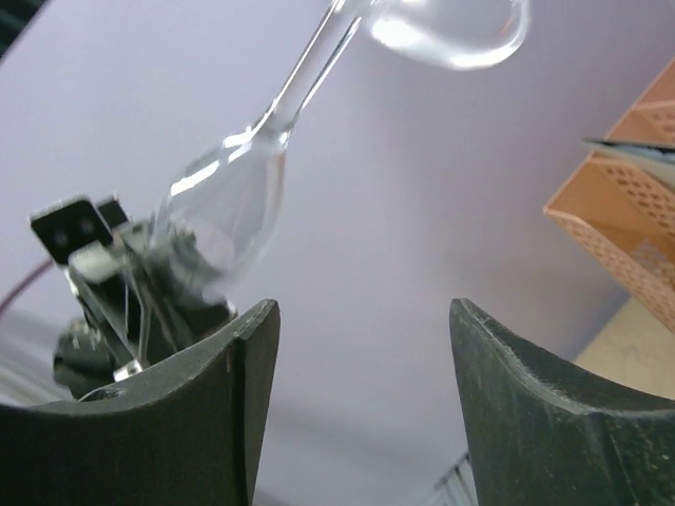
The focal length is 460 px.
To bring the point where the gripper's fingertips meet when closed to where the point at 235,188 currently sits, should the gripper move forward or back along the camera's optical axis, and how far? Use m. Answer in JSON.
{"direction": "forward", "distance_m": 0.029}

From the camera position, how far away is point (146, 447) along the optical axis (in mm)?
62

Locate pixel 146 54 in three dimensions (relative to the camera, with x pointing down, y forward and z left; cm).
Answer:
(-26.3, 62.4, 25.2)

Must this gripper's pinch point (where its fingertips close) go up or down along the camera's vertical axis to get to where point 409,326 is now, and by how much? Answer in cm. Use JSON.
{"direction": "down", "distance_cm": 10.0}

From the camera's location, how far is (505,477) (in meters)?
0.09

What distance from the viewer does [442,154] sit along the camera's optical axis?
2.222 feet

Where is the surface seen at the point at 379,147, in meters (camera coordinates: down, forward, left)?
(-0.155, 0.669, -0.062)

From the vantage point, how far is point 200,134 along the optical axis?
646mm

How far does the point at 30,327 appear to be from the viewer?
0.69 m

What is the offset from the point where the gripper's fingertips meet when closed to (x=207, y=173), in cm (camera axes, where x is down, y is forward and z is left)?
(-4.8, 3.2, 5.9)

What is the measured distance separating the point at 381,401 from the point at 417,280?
0.702ft

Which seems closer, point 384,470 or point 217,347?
point 217,347

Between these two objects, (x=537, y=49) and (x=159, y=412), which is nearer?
(x=159, y=412)

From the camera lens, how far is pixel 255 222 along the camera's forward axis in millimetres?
190

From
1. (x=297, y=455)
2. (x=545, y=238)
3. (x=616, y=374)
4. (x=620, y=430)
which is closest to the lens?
(x=620, y=430)

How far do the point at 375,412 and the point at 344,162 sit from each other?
0.41m

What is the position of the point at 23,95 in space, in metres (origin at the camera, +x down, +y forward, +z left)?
(-0.207, 0.628, 0.410)

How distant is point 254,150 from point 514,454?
0.410 feet

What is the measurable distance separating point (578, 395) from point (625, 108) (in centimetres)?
77.4

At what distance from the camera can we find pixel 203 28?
621 millimetres

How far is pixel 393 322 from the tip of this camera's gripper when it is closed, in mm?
592

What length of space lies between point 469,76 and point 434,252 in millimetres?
265

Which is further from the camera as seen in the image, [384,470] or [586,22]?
[384,470]

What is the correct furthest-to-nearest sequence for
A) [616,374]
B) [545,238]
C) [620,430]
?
1. [545,238]
2. [616,374]
3. [620,430]

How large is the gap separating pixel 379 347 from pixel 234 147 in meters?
0.61

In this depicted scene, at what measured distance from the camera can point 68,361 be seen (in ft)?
1.17

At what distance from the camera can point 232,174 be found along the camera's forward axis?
174mm
